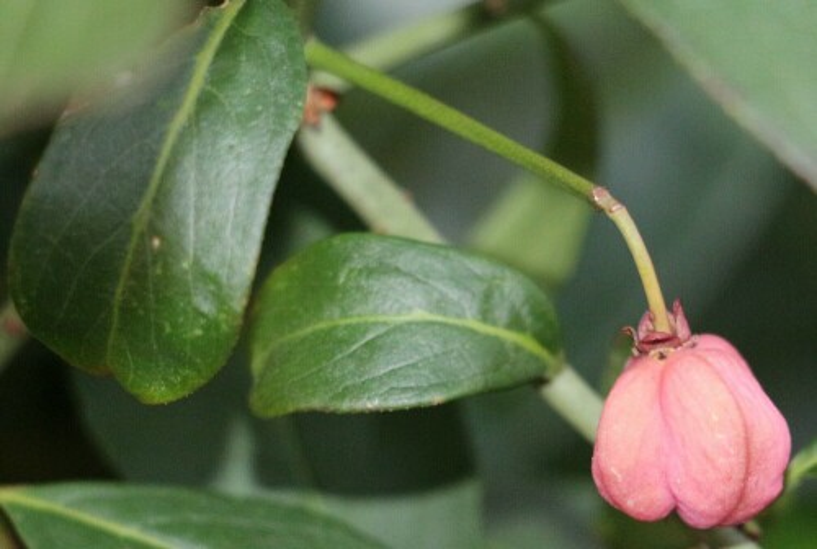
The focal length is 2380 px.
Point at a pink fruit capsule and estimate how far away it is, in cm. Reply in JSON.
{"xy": [688, 432], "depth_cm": 15.9}
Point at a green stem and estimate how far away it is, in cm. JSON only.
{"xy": [499, 147], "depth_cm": 16.1}
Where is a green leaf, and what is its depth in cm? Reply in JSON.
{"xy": [394, 327], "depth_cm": 17.3}
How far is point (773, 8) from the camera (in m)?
0.143
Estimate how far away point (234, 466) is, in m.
0.213
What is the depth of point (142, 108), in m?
0.164
